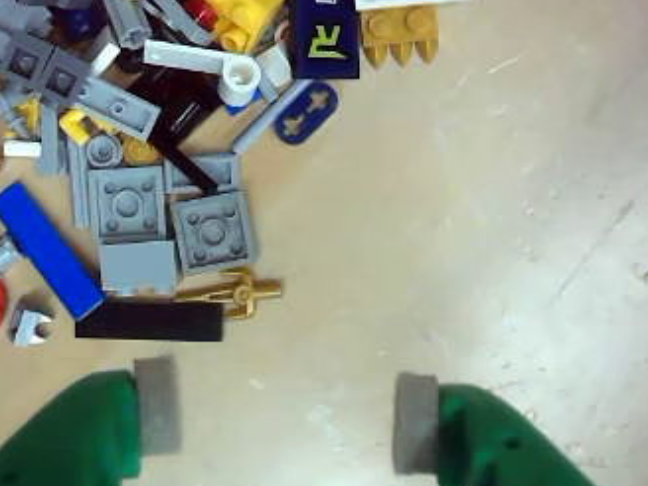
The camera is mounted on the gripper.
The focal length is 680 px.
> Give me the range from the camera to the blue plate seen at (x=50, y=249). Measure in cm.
I'd say 14 centimeters.
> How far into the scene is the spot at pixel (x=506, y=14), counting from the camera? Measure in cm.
I'd estimate 15 centimeters.
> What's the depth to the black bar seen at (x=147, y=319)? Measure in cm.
The camera is 14 centimeters from the black bar seen at (x=147, y=319).
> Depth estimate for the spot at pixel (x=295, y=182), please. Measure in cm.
It's about 15 centimeters away.
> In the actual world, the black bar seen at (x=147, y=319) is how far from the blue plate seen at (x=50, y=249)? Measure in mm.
Around 24 millimeters, point to point.
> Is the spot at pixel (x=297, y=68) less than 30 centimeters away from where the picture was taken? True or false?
True
